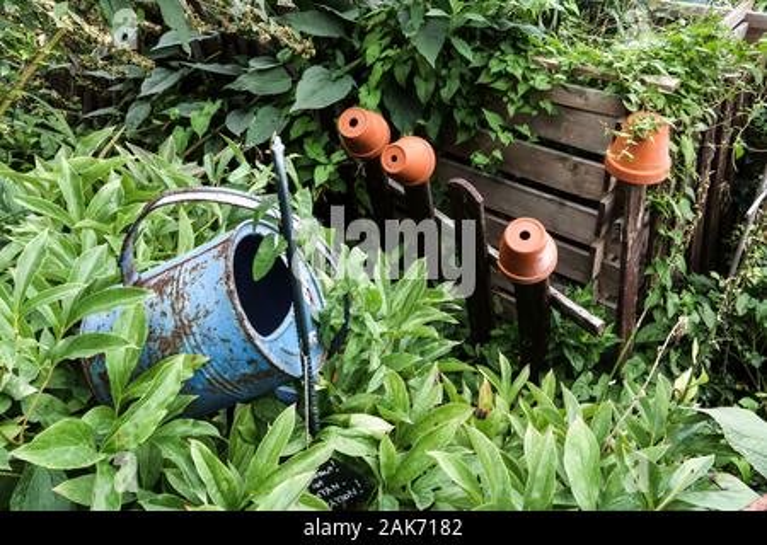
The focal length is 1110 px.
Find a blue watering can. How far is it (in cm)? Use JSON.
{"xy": [219, 310], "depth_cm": 158.5}
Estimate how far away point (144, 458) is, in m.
1.594
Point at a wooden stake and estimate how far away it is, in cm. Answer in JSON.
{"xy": [481, 273], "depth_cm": 236.8}
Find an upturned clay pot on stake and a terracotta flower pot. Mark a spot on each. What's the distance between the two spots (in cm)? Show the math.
Upturned clay pot on stake: at (634, 179), depth ≈ 220.4 cm
Terracotta flower pot: at (640, 154), depth ≈ 219.5 cm
Difference in the image plane ≈ 5.0 cm
Depth difference = 220.4 - 219.5 = 0.9 cm
Straight-line distance = sqrt(difference in the image plane^2 + depth difference^2) = sqrt(5.0^2 + 0.9^2) = 5.1 cm
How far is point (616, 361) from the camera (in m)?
2.390
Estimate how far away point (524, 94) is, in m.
2.397
